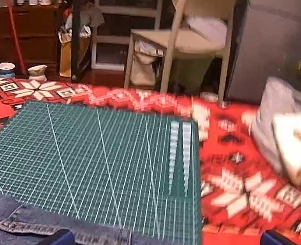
Depth difference? the spot at pixel (175, 175) vs. the spot at pixel (148, 212).
A: 5.6 centimeters
B: 8.6 centimeters
C: 3.7 centimeters
Answer: A
Can you see whether the spot at pixel (106, 150) or the spot at pixel (238, 67) is farther from the camera?
A: the spot at pixel (238, 67)
B: the spot at pixel (106, 150)
Answer: A
Okay, how far behind the spot at pixel (182, 134) does the spot at pixel (148, 105) sit?
A: 8.2 centimeters
B: 4.9 centimeters
C: 2.9 centimeters
Answer: A
Can you tell how far the spot at pixel (230, 28) is from the camera?
A: 192.0 centimeters
B: 119.3 centimeters
Answer: B
